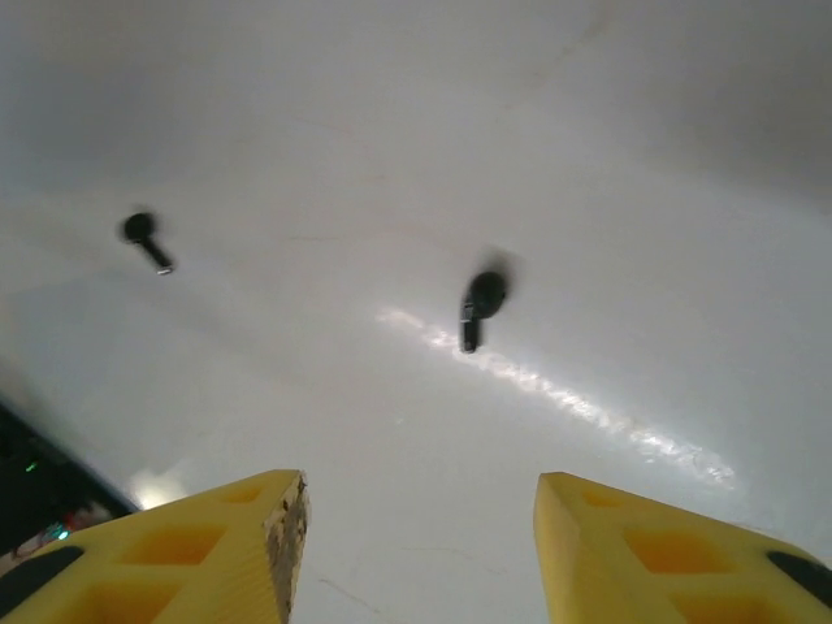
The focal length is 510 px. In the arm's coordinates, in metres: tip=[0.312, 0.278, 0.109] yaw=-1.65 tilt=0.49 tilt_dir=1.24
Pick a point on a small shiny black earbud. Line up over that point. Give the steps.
Small shiny black earbud: pixel (486, 293)
Where the gripper would land: (547, 331)
Error right in the picture ≈ -0.019 m
Error up in the picture ≈ 0.013 m
Picture right, in the arm's axes = (cos(yaw), sin(yaw)) = (cos(-1.65), sin(-1.65)) = (-0.079, -0.997)
Picture up, in the arm's axes = (-sin(yaw), cos(yaw)) = (0.997, -0.079)
Move = error right × picture right + error up × picture up = -0.019 × (-0.079, -0.997) + 0.013 × (0.997, -0.079) = (0.014, 0.018) m
New position = tip + move = (0.312, 0.278) + (0.014, 0.018) = (0.326, 0.296) m
Distance to move = √(0.014² + 0.018²) = 0.023 m
Lined up before moving (within 0.02 m)? 0.023 ≥ 0.02, so no
